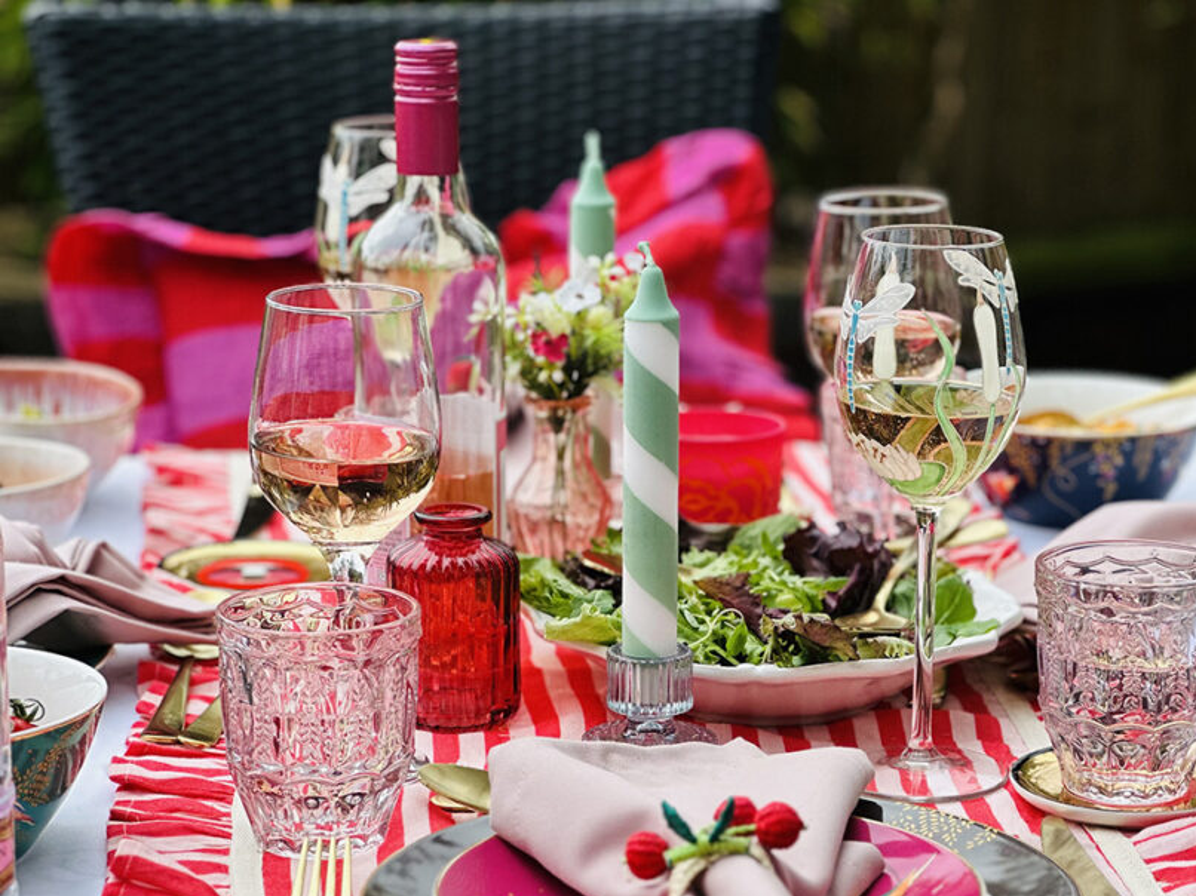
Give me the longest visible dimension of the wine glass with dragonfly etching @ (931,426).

Estimated 0.25 m.

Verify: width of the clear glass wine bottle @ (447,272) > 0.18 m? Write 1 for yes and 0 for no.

0

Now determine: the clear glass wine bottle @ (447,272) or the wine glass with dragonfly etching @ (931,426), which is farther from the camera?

It's the clear glass wine bottle.

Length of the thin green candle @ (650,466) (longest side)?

I'd put the thin green candle @ (650,466) at 0.18 m.

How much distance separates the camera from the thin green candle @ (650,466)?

I'd say 1.20 m.

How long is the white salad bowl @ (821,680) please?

Approximately 0.22 m.

